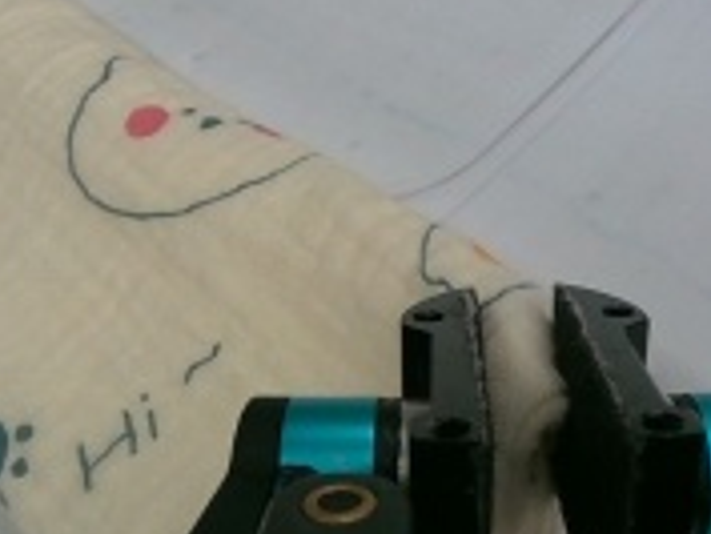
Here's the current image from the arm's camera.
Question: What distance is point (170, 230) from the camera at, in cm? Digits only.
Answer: 16.0

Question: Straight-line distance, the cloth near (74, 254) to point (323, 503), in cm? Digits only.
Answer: 11.5

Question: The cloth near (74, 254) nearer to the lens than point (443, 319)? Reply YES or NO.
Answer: NO

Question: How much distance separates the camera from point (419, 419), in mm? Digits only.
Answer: 76

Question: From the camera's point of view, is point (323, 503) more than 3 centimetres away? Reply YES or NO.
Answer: YES

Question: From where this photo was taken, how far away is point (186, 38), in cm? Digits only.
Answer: 20.6

